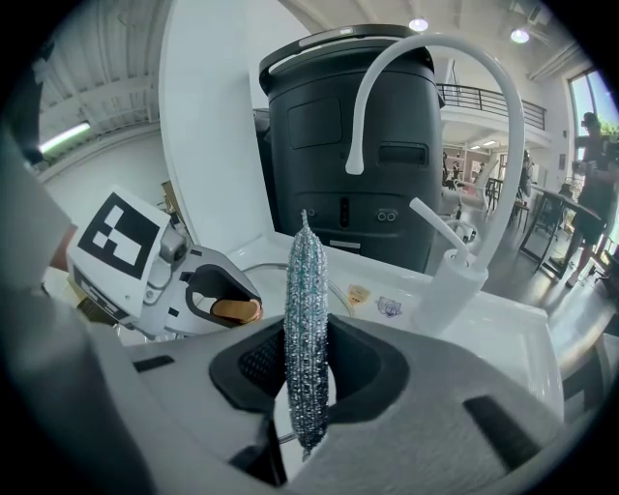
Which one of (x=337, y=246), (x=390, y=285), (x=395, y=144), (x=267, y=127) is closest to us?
(x=390, y=285)

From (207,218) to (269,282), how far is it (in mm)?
230

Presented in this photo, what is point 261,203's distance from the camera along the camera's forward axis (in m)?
0.445

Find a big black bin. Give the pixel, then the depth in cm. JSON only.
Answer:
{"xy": [334, 136], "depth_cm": 32.5}

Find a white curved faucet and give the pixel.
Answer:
[515, 137]

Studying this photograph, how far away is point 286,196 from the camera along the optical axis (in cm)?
49.2

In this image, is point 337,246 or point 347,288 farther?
point 337,246

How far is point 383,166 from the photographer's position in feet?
1.040

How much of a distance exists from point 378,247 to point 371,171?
21.9 centimetres

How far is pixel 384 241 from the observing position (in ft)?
1.315

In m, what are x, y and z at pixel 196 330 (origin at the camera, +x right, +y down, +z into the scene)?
(-0.109, 0.083, 0.102)

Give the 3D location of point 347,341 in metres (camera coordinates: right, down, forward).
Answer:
(0.020, 0.058, 0.073)

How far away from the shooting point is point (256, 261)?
13.61 inches

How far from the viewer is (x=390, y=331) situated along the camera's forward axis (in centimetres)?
6.8

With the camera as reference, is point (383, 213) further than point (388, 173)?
Yes

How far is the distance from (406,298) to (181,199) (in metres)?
0.498

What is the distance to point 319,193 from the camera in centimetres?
41.8

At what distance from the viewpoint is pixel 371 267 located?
0.859 ft

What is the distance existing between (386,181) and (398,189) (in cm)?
4.0
